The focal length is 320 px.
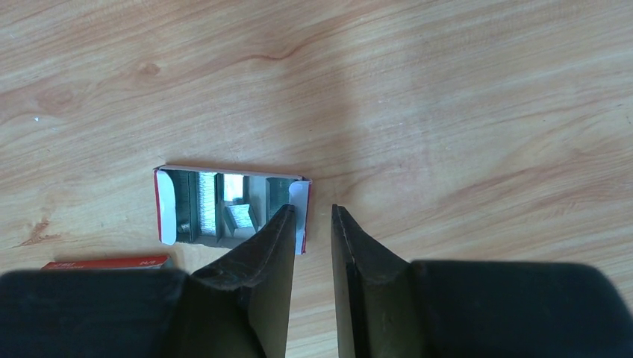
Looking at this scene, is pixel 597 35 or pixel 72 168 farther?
pixel 72 168

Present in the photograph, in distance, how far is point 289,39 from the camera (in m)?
0.137

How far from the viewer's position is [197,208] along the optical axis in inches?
6.10

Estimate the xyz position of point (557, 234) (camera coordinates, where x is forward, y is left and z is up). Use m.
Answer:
(0.154, -0.119, -0.028)

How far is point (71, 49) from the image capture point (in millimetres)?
143

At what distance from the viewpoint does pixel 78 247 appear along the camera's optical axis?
17.2 centimetres

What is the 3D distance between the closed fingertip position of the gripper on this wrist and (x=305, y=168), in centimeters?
2.2

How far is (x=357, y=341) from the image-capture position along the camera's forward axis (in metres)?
0.065

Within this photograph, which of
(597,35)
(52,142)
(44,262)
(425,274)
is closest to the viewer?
(425,274)

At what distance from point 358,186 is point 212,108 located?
0.254ft

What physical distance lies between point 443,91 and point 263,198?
0.310 ft

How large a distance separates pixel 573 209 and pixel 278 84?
0.150 metres

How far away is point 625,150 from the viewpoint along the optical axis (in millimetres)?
141

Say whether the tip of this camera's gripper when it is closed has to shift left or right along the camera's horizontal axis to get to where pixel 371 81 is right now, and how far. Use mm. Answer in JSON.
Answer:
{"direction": "right", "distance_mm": 26}

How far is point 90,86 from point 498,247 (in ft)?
0.690

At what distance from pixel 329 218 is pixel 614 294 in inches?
5.07

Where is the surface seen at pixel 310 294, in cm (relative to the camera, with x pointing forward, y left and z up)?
(17.2, 0.1, -6.3)

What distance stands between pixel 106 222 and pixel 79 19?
9.8 centimetres

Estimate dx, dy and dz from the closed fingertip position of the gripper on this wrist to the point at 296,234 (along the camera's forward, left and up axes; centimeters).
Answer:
(0.6, 0.7, -1.0)

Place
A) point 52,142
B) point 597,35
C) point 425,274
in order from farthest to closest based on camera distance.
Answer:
point 52,142, point 597,35, point 425,274

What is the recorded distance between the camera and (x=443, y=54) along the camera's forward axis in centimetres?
13.5

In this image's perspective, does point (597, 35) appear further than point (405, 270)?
Yes

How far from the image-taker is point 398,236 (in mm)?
159

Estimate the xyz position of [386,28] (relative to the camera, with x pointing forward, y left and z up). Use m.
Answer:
(0.133, -0.031, 0.062)

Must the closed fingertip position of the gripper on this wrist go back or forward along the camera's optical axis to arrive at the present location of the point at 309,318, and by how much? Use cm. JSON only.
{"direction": "forward", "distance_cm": 2.7}

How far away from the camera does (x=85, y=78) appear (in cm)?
14.6

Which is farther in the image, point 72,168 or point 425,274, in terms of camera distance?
point 72,168
